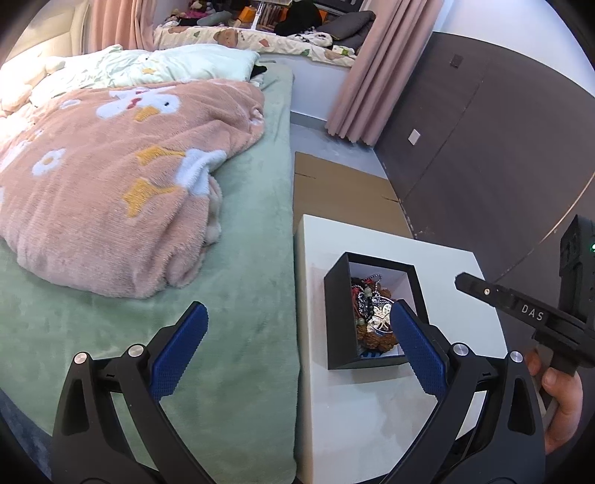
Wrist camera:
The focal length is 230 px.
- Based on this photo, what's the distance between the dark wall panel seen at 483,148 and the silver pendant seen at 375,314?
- 1029 millimeters
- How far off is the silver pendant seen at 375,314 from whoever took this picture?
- 238 millimeters
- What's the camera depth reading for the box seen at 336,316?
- 229 millimeters
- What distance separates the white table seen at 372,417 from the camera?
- 187 millimeters
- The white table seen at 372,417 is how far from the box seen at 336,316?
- 130 millimeters
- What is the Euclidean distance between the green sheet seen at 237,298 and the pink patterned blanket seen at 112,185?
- 189 millimeters
